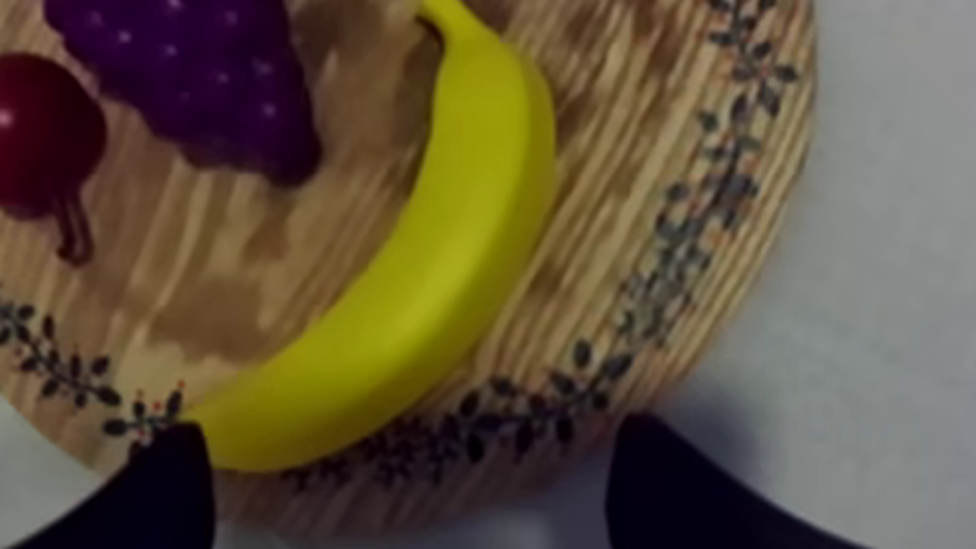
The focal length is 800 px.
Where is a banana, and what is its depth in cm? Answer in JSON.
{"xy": [410, 281], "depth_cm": 20.4}
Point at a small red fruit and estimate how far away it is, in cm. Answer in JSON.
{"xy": [21, 125], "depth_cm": 22.1}
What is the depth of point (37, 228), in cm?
25.6
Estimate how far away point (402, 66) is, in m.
0.250
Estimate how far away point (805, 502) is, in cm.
22.2
